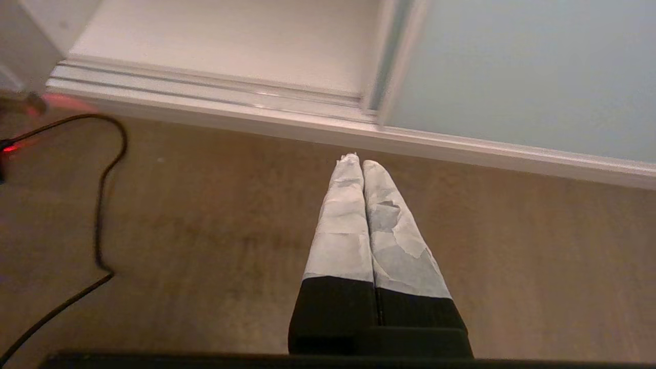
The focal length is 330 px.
What's the camera depth reading for pixel (35,37) (cm)?
Answer:
73.3
the depth at pixel (21,265) (cm)?
Answer:
66.8
Depth to the sliding wardrobe door at (522,72), please. In cm, please.
Answer:
58.3
Estimate the distance between the camera and pixel (321,105). In cm, please.
Answer:
80.1
From the camera's point of view, is pixel (61,236) more than 40 centimeters away? Yes or no?
Answer:
yes
Estimate depth: pixel (246,326). In cm, please.
Answer:
65.5
